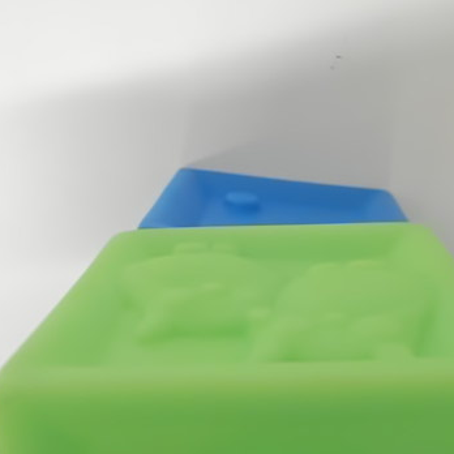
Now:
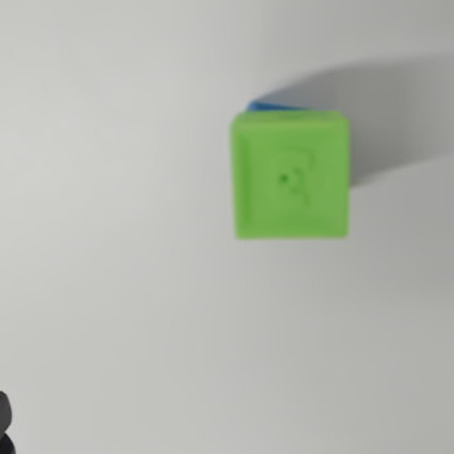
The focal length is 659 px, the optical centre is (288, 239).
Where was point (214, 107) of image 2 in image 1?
[91, 183]
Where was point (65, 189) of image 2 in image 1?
out of view
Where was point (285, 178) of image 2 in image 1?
out of view
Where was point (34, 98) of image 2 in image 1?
out of view
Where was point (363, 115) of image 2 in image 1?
out of view
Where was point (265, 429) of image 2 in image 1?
out of view
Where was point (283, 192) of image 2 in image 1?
out of view
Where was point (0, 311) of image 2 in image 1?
out of view
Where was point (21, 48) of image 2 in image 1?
out of view
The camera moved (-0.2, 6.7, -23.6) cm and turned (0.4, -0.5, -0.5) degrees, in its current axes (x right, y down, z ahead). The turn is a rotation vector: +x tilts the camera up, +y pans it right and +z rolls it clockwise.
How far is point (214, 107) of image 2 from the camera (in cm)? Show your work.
Match in image 1: (91, 183)
Lens distortion: small
Corrected for the turn = (91, 183) rotated by (-0.4, 0.5, 0.5) degrees = (98, 186)
Parallax in x = 98 - 214 = -116 px
Pixels from centre = 98 - 288 = -190 px
Depth = (focal length * move right - pixels from centre * move ahead) / parallax = (659 * (-0.2) - (-190) * (-23.6)) / (-116) = (-131.8 - 4484) / (-116) = -4615.8 / (-116) = 39.8 cm
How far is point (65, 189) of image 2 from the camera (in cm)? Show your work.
Match in image 1: out of view, so can't triangulate
Depth by eye: about 41.6 cm
